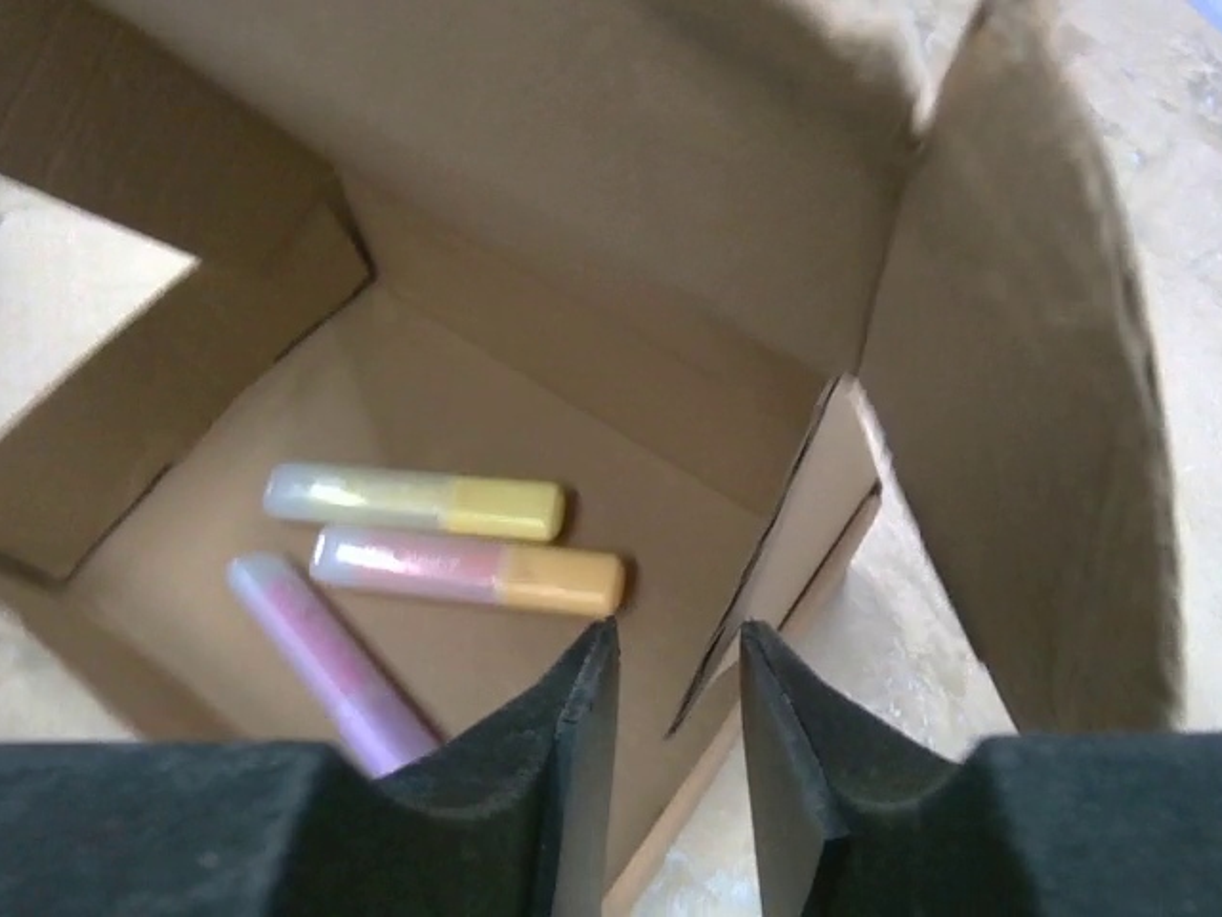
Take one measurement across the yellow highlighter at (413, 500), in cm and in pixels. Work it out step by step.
Real size ≈ 12.1 cm
Edge pixels: (266, 489), (563, 513)
Size in the image = √((563 − 266)² + (513 − 489)²) = 298 px
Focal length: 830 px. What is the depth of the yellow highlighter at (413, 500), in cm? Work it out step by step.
Depth = focal length × real size / size in the image = 830 × 12.1 / 298 = 33.7 cm
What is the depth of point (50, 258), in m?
0.399
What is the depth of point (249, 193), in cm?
30.1
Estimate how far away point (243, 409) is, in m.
0.356
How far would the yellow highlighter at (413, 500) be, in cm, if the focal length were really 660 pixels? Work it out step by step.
Depth = focal length × real size / size in the image = 660 × 12.1 / 298 = 26.8 cm
